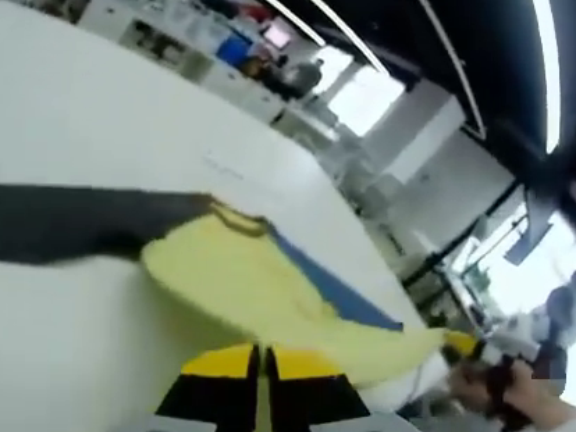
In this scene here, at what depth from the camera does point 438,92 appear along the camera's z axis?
3922mm

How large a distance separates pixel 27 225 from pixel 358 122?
22.053 ft

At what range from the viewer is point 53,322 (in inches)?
7.04

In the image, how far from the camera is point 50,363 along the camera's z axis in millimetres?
153

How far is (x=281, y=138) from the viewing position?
1328 millimetres

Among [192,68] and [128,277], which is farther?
[192,68]

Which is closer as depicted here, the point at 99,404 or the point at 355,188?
the point at 99,404

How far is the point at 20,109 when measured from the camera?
0.957 feet

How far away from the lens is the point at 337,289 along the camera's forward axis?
1.950 ft

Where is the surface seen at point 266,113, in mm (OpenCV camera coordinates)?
(-186, -949, 2606)

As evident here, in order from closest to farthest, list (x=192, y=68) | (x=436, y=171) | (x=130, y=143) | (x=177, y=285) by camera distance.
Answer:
(x=177, y=285)
(x=130, y=143)
(x=192, y=68)
(x=436, y=171)

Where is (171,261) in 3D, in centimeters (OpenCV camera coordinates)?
(-13.9, 5.5, 33.2)

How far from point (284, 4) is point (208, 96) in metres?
6.650

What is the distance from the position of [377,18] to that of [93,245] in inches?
202.27

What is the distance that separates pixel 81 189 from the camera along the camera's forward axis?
30.1cm

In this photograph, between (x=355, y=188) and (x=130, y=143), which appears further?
(x=355, y=188)

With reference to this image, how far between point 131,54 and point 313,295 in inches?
38.28

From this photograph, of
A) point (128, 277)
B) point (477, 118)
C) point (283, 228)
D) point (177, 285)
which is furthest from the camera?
point (477, 118)

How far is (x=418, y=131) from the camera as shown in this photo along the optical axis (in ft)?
13.340

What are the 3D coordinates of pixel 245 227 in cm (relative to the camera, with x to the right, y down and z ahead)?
(-7.4, 1.9, 51.1)

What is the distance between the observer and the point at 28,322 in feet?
0.522

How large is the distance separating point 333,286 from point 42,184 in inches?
21.22

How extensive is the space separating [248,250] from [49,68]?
1.907ft
